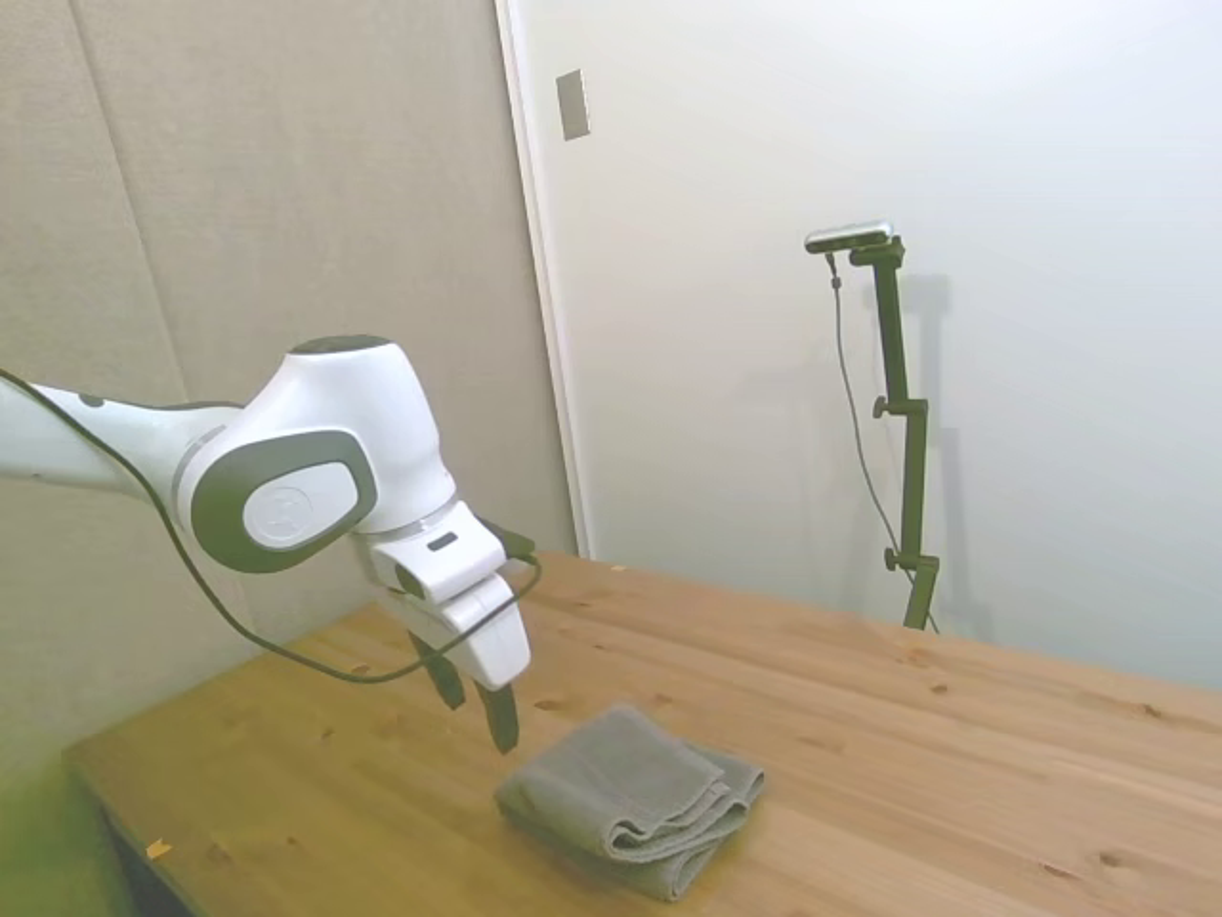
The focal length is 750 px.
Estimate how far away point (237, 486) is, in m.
0.45
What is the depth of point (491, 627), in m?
0.53
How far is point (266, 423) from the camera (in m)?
0.47
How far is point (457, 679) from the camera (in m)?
0.68
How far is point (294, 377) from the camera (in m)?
0.49
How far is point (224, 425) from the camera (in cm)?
50.2
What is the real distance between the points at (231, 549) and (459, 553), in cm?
14.3
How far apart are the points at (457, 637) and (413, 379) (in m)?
0.19
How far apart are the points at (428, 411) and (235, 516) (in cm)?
14.9
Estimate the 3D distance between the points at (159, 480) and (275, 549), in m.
0.12
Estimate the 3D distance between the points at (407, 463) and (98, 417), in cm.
20.0
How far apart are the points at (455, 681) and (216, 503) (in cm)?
30.8
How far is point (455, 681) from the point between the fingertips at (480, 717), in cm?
4.4
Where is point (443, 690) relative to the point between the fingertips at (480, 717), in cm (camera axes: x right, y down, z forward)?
-3.6, -1.8, 1.8
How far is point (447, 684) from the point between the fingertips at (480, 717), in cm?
4.4
